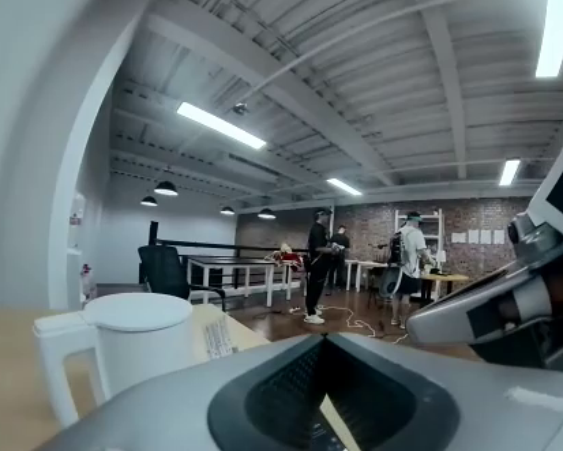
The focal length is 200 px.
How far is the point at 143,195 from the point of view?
4880 mm

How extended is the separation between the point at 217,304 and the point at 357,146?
3.364 meters

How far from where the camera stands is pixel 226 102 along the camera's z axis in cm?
265.1

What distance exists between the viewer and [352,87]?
6.694 feet

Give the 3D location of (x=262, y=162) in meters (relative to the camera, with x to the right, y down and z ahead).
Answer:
(-0.394, -1.240, 4.031)

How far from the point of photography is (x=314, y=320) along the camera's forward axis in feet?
8.415

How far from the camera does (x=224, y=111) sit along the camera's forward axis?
9.317 ft

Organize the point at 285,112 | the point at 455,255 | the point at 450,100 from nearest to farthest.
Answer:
the point at 450,100
the point at 285,112
the point at 455,255

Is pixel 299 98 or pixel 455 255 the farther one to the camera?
pixel 455 255

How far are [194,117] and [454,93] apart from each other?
8.743ft

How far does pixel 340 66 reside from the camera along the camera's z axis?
1.765 meters

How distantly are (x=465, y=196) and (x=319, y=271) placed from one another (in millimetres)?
3656

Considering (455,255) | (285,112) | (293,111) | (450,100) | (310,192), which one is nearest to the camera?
(450,100)

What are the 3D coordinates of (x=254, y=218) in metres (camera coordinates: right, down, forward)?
(-0.761, -0.192, 5.781)

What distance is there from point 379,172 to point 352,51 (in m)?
2.360

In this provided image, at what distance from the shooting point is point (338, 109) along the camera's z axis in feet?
8.173

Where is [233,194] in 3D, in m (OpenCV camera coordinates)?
(-1.255, -0.819, 5.410)

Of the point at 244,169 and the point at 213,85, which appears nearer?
the point at 213,85

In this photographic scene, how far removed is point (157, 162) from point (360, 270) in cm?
538.7

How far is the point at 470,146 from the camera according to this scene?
2.410 meters

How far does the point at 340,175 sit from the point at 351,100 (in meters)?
2.419

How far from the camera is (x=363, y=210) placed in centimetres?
506.3

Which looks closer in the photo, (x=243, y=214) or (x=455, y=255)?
(x=455, y=255)
